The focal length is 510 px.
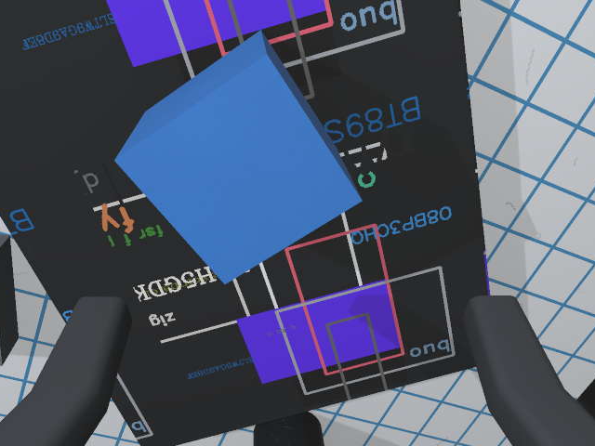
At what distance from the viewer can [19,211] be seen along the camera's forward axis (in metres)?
0.142

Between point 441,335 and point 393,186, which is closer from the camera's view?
point 393,186

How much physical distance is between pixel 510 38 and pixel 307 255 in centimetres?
8.8

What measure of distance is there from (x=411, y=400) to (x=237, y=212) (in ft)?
0.476

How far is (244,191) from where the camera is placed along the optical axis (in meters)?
0.106

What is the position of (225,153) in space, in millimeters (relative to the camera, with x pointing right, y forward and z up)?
(-14, 102, 14)

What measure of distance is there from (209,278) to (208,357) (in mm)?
31

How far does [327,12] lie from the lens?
12.6cm

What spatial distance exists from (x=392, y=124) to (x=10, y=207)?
0.107m

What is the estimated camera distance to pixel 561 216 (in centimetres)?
18.1

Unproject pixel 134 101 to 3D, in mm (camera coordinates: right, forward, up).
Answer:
(-42, 131, 31)

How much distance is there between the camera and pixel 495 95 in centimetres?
15.8

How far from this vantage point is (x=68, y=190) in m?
0.140

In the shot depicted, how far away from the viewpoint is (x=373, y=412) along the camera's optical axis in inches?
8.52

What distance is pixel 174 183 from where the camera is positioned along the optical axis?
0.341 feet
